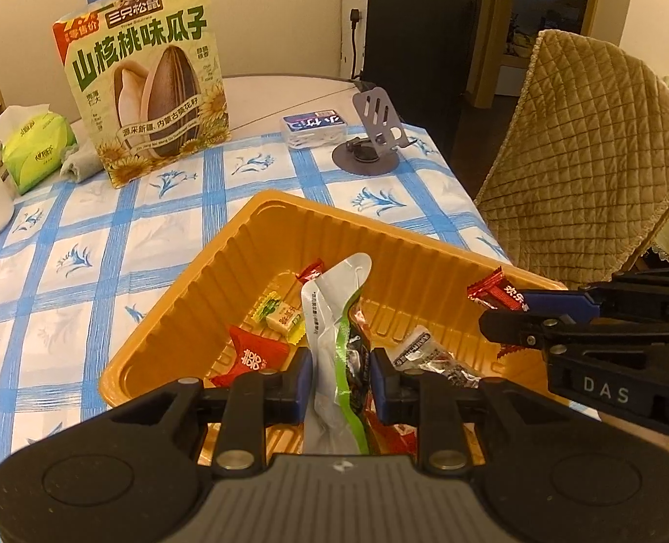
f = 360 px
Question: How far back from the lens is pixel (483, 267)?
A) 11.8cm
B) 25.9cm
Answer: B

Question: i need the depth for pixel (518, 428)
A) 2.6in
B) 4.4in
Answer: A

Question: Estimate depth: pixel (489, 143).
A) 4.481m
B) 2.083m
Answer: B

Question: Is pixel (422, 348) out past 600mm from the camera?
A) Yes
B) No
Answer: B

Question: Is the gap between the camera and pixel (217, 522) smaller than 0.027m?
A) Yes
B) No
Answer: B

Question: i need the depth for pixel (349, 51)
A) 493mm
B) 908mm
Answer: B

